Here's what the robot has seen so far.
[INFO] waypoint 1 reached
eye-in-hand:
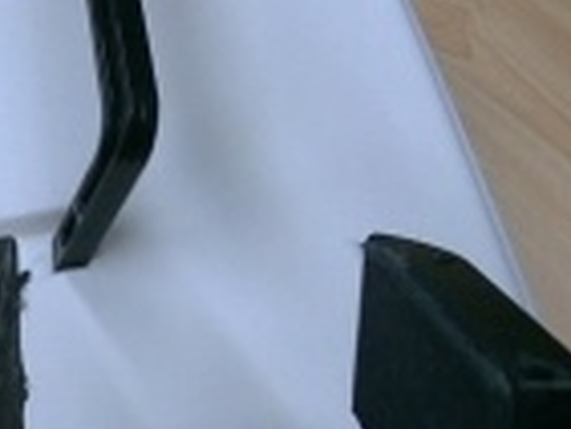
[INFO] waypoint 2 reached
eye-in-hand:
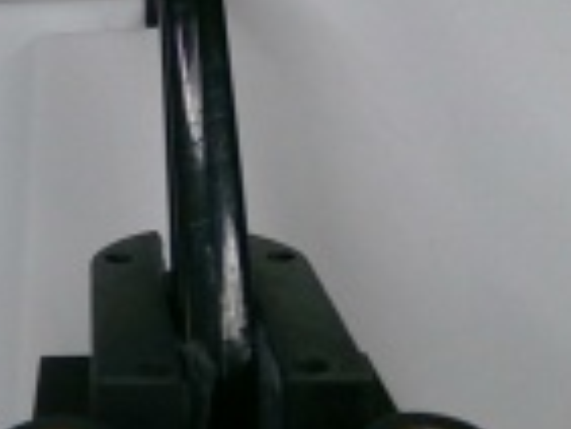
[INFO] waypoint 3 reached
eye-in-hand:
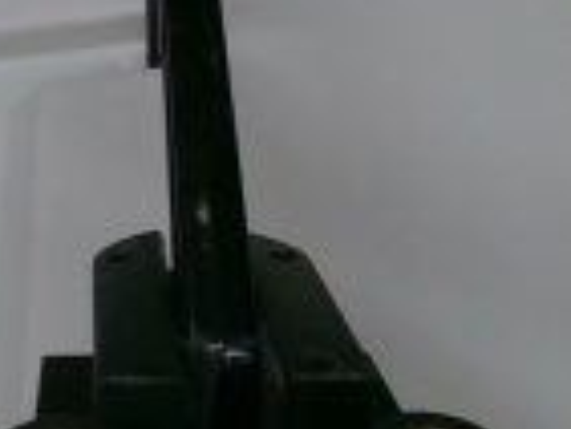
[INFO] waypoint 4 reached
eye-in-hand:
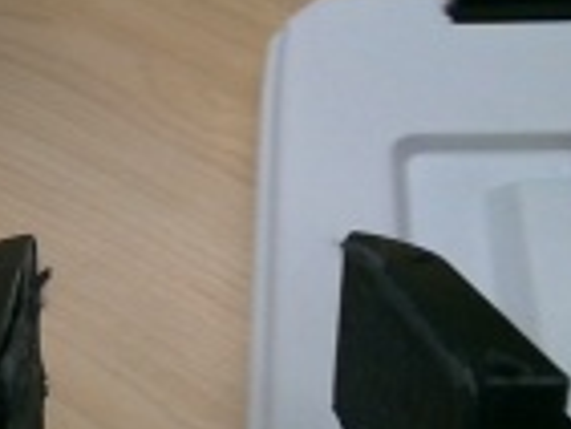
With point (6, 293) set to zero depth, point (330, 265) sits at 15 centimetres.
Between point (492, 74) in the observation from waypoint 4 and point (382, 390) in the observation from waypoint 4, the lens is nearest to point (382, 390) in the observation from waypoint 4.
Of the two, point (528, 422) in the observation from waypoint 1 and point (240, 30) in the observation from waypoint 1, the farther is point (240, 30) in the observation from waypoint 1.
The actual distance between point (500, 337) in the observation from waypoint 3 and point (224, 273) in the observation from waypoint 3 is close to 8 centimetres.
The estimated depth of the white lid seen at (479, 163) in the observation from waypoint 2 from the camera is 17 centimetres.
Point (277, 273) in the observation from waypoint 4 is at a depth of 24 centimetres.
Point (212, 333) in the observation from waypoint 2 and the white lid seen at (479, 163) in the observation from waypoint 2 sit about 10 centimetres from each other.
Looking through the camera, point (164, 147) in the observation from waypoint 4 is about 29 centimetres away.
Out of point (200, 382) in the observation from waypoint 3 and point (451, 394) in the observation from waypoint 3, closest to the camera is point (200, 382) in the observation from waypoint 3.
